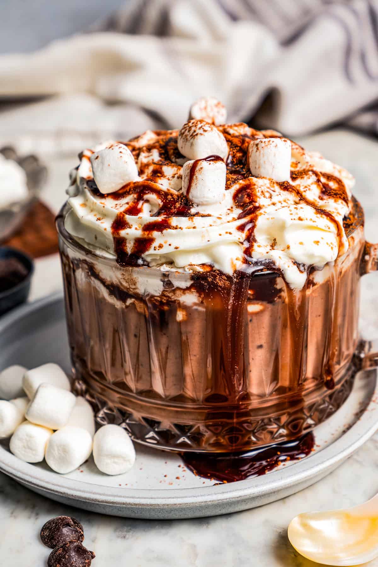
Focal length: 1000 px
- the chocolate sauce puddle on plate at pixel (248,460) range from camera: 31 centimeters
- the chocolate chip at pixel (61,531) distance from viewpoint: 29 centimeters
- the hot chocolate at pixel (210,286) observed depth: 28 centimeters
- camera depth of the whipped cream swirl at pixel (224,222): 28 centimeters
- the mini marshmallow at pixel (113,450) z distance from camera: 30 centimeters
- depth at the surface at (281,351): 30 centimeters
